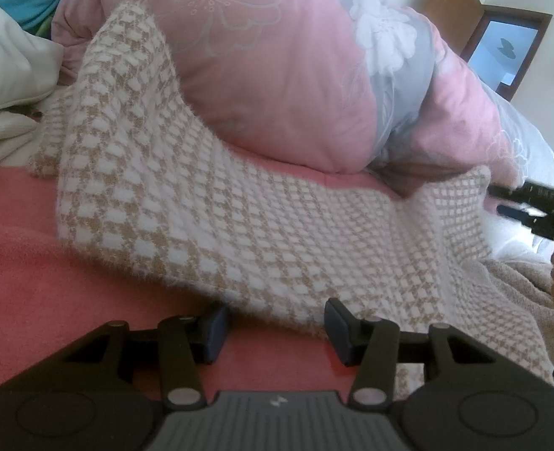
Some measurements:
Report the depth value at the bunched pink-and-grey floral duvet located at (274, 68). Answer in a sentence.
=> The distance between the lens and the bunched pink-and-grey floral duvet located at (274, 68) is 28.2 cm.
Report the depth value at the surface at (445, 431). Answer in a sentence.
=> The distance between the lens and the surface at (445, 431) is 4.6 cm.
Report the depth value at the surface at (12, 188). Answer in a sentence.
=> The distance between the lens and the surface at (12, 188) is 13.8 cm.
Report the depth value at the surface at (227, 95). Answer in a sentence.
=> The distance between the lens and the surface at (227, 95) is 28.1 cm.
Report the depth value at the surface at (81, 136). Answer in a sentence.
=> The distance between the lens and the surface at (81, 136) is 11.2 cm.
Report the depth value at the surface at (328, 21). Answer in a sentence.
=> The distance between the lens and the surface at (328, 21) is 29.3 cm.
